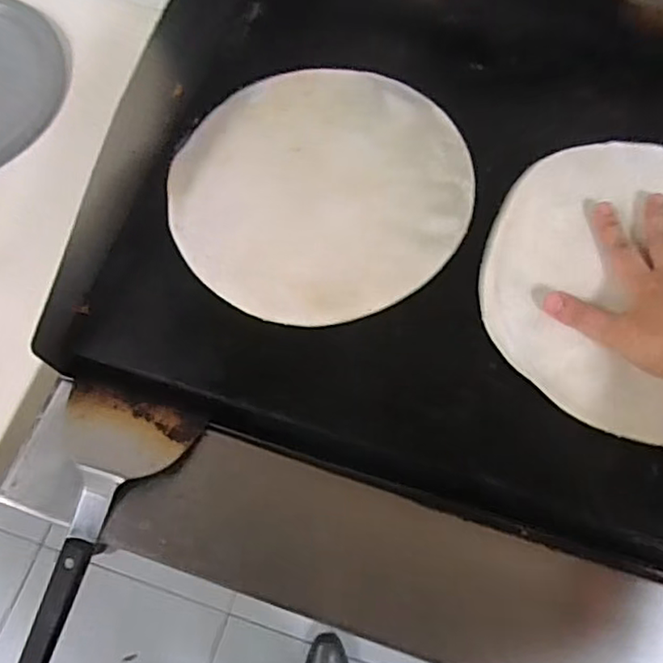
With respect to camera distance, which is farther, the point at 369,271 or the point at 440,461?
the point at 369,271

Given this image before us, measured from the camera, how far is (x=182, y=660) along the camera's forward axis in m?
1.20

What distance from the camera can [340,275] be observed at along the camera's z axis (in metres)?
0.49

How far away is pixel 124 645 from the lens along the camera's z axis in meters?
1.18

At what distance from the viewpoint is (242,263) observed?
49.6cm

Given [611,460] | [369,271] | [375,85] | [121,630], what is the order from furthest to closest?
1. [121,630]
2. [375,85]
3. [369,271]
4. [611,460]

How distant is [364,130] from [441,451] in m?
0.29

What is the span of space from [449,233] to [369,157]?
0.329ft

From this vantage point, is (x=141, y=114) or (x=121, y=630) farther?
(x=121, y=630)

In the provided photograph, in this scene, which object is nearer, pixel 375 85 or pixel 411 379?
pixel 411 379

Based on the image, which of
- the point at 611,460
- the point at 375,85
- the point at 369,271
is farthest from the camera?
the point at 375,85

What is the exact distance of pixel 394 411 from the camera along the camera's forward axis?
0.45 meters

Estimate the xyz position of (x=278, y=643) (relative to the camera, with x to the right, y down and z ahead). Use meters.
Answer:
(-0.104, 0.614, 1.213)

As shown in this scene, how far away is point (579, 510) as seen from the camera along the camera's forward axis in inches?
16.75

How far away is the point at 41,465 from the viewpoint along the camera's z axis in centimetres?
45.6

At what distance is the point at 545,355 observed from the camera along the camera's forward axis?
0.46 meters

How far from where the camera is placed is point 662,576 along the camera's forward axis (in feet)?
1.36

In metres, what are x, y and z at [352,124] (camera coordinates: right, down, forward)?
(0.018, -0.185, 0.551)

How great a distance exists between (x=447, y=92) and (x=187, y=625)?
3.617 ft

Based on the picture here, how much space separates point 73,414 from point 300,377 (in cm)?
17.4

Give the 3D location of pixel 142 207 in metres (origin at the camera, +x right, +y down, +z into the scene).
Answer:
(-0.156, -0.102, 0.509)

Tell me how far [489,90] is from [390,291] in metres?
0.25

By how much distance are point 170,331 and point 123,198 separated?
11.8cm
